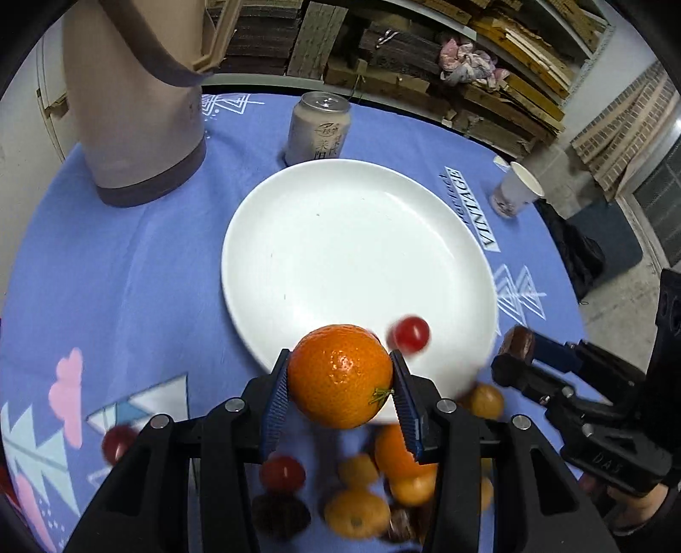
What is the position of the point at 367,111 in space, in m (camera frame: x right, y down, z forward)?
(0.049, -0.335, 0.408)

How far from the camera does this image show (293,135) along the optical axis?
9.76 inches

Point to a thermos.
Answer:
(135,128)

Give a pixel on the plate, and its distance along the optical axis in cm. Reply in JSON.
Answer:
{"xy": [340, 238], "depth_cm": 25.2}

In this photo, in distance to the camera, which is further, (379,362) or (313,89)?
(313,89)

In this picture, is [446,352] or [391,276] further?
[391,276]

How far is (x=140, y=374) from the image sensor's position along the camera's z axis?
0.15 meters

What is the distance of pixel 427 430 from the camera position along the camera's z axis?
0.07 m

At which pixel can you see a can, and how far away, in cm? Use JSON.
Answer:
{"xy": [319, 128], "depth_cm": 23.0}

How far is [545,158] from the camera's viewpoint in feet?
3.73

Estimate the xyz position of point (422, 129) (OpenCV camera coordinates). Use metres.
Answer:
(0.160, -0.319, 0.434)

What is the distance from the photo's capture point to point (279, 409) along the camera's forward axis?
91 millimetres

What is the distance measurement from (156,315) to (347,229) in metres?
0.20

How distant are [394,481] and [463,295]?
19.3 centimetres

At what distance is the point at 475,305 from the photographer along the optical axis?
0.25 m

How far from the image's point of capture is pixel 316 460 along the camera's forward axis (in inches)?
6.48

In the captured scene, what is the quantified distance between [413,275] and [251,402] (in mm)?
212

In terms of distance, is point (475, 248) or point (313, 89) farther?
point (313, 89)

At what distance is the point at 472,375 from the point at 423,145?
0.40 meters

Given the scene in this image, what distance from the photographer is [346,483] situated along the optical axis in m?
0.15
